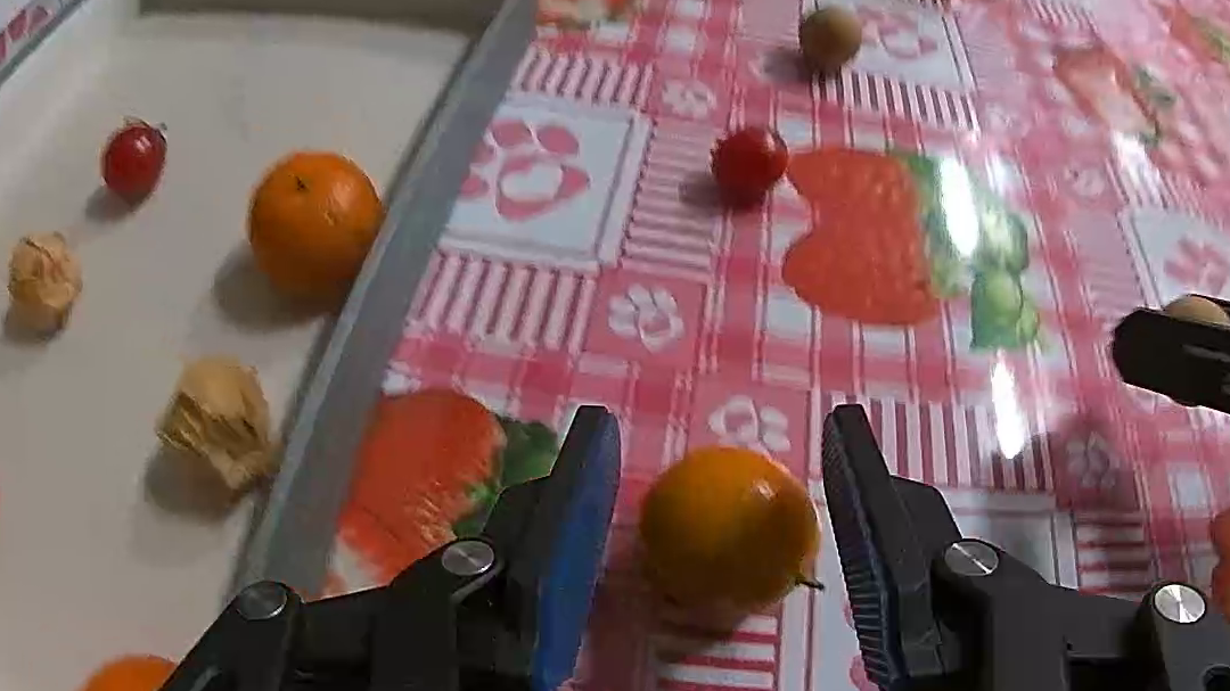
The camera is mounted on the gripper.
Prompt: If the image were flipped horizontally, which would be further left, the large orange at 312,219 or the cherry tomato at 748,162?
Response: The cherry tomato

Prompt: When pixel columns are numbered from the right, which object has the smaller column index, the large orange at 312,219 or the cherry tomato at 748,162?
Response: The cherry tomato

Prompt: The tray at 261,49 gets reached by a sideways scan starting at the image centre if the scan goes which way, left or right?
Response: Left

